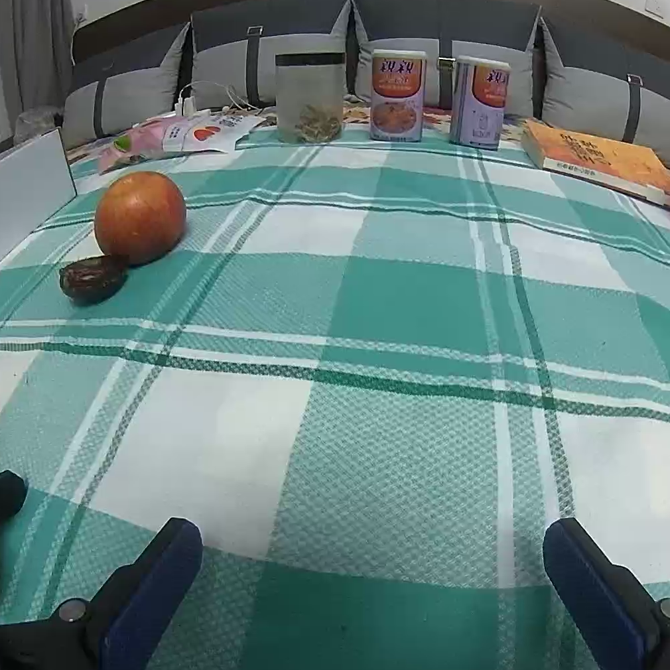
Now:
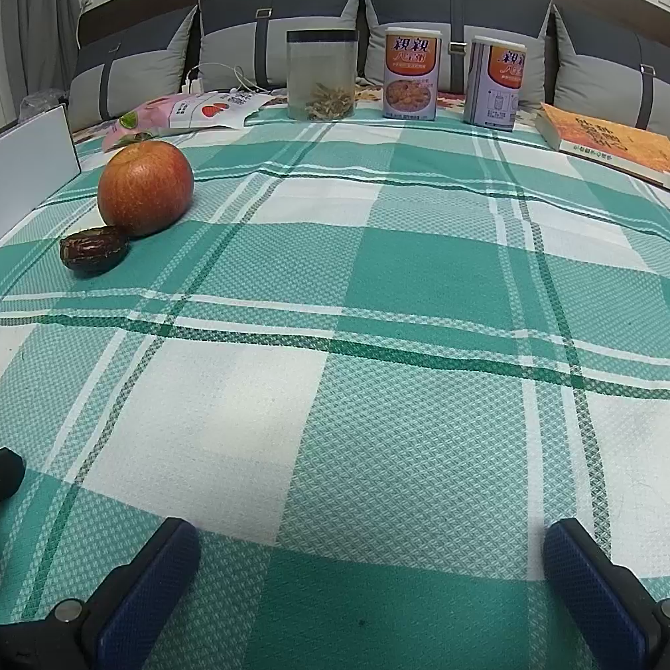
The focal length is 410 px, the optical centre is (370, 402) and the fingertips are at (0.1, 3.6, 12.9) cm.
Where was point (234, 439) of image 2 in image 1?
[227, 464]
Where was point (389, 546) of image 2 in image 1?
[367, 560]
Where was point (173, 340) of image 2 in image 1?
[170, 369]
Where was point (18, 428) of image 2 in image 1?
[26, 452]
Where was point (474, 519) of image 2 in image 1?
[446, 534]
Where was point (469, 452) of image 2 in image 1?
[443, 472]
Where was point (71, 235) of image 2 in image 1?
[70, 264]
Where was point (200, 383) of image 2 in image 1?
[195, 410]
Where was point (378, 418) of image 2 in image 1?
[358, 442]
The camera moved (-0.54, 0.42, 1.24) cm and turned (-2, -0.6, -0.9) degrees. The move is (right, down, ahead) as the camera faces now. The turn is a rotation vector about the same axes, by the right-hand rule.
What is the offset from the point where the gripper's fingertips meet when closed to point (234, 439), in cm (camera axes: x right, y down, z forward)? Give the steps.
Match in image 1: (227, 464)
Lens distortion: small
With the camera's turn undone = (227, 464) rotated by (2, 0.6, 0.9) degrees = (232, 447)
Shift in y = 447 - 439 = 8 px, too small to triangulate
Depth ≈ 13.1 cm
Right of the camera ≈ -4.5 cm
Down from the camera ≈ 1.2 cm
Offset = (right, down, depth) - fingertips = (-4.5, 1.2, 13.1) - (0.1, 3.6, 12.9) = (-4.6, -2.4, 0.2) cm
Between the fingers? no
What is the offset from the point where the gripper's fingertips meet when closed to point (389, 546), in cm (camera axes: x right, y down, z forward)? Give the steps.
Match in image 1: (367, 560)
Lens distortion: small
With the camera's turn undone = (367, 560) rotated by (2, 0.6, 0.9) degrees = (369, 544)
Shift in x = 369 - 389 = -20 px
Pixels from centre = 369 - 370 = -1 px
Depth = (focal length * move right - pixels from centre * move ahead) / shift = (410 * (-0.54) - (-1) * 1.24) / (-20) = (-221.4 - (-1.24)) / (-20) = -220.16 / (-20) = 11.0 cm
Right of the camera = (x - centre x) * depth / focal length = (389 - 370) * 11.0 / 410 = 0.5 cm
Down from the camera = (y - centre y) * depth / focal length = (546 - 402) * 11.0 / 410 = 3.9 cm
Offset = (right, down, depth) - fingertips = (0.5, 3.9, 11.0) - (0.1, 3.6, 12.9) = (0.4, 0.3, -1.9) cm
Between the fingers? yes
